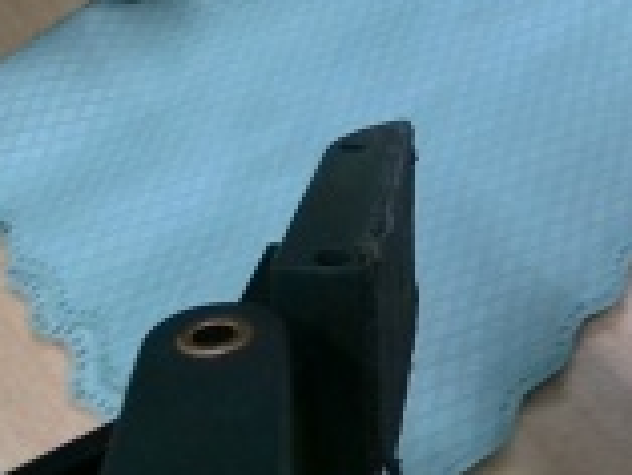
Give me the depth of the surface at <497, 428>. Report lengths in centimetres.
about 12.2 centimetres
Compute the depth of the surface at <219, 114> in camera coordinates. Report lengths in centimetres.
about 17.0 centimetres
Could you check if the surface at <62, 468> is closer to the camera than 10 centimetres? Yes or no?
yes
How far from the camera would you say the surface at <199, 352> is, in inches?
about 2.8 inches
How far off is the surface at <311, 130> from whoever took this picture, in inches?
about 6.3 inches
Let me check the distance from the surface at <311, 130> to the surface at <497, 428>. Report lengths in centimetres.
about 6.5 centimetres
